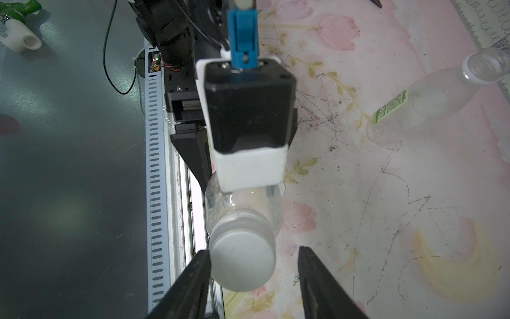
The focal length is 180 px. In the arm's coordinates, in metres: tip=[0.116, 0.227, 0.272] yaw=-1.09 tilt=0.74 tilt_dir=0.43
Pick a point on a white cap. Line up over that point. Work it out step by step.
White cap: at (242, 266)
Going straight down, the gripper lands at: (253, 257)
Offset right in the picture ≈ -0.006 m
Offset up in the picture ≈ -0.005 m
Picture right, in the arm's axes = (cos(yaw), sin(yaw)) = (cos(-1.09), sin(-1.09)) = (0.462, -0.887)
Picture up, in the arm's axes = (-sin(yaw), cos(yaw)) = (0.887, 0.462)
Move = offset right × picture right + offset up × picture up = -0.006 × (0.462, -0.887) + (-0.005) × (0.887, 0.462) = (-0.007, 0.003) m
Target = tip + move = (0.116, 0.227) + (-0.007, 0.003) = (0.109, 0.230) m
Length of the move = √((-0.007)² + 0.003²) = 0.008 m
Lined up already (within 0.02 m)? 0.008 < 0.02, so yes
